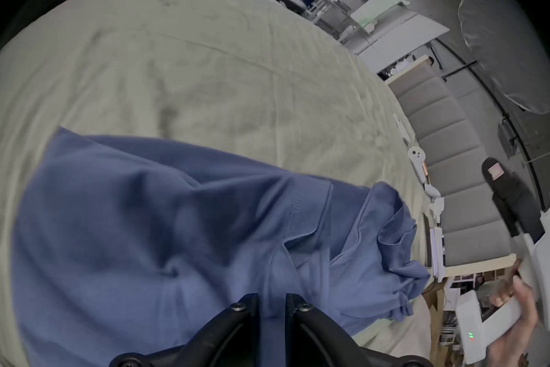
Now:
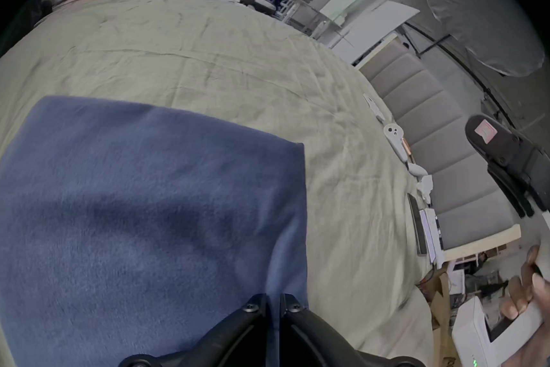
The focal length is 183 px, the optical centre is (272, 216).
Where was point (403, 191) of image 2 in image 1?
[420, 211]
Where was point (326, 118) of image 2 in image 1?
[371, 144]
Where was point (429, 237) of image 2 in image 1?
[435, 253]
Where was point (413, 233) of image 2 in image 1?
[424, 248]
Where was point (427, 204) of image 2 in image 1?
[437, 223]
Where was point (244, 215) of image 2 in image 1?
[333, 227]
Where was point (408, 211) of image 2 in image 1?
[421, 229]
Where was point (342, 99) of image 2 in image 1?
[379, 122]
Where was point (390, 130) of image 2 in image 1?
[414, 152]
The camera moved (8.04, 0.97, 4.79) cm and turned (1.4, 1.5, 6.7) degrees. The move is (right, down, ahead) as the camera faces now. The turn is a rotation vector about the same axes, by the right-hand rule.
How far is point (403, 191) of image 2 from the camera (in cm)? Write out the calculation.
Same point in image 1: (420, 211)
Lens distortion: too large to triangulate
Estimated depth ≈ 37.7 cm
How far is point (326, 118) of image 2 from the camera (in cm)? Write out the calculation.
Same point in image 1: (371, 144)
Lens distortion: too large to triangulate
Estimated depth ≈ 28.0 cm
